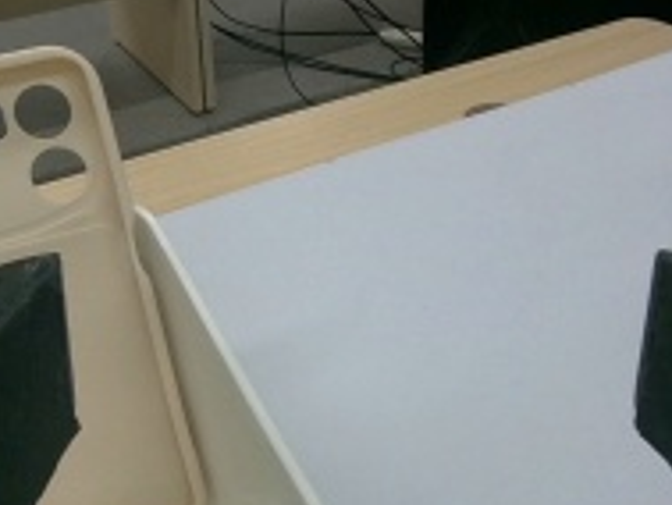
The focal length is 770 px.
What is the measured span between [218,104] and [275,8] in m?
0.421

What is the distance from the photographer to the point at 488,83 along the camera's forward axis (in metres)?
0.600

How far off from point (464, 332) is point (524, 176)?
141mm

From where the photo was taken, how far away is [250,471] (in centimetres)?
21.3

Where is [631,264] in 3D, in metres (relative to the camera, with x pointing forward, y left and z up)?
(0.401, -0.150, -0.006)

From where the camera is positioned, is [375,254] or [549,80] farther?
[549,80]

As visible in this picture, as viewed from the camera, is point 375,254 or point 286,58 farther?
point 286,58

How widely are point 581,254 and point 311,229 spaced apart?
0.141 meters

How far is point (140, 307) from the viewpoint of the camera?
0.256m

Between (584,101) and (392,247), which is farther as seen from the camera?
(584,101)

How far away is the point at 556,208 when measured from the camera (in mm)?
438

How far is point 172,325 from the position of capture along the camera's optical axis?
0.252 m

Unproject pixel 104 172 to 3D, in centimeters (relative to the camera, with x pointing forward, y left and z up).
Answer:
(25.2, 7.7, 2.7)

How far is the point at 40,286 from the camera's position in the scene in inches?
3.52

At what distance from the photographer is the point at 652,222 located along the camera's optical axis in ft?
1.404

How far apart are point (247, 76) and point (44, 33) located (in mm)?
735

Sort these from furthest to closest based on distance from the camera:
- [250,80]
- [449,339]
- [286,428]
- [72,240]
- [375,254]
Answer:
1. [250,80]
2. [375,254]
3. [449,339]
4. [286,428]
5. [72,240]

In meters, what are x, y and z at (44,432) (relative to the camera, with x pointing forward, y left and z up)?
(0.089, 0.034, -0.021)

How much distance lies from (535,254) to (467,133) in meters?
0.123

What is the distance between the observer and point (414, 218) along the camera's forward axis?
42.6 centimetres

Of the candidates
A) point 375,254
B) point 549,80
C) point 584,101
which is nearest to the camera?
point 375,254

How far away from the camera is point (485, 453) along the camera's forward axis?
0.999 ft

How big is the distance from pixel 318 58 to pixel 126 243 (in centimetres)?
187.6
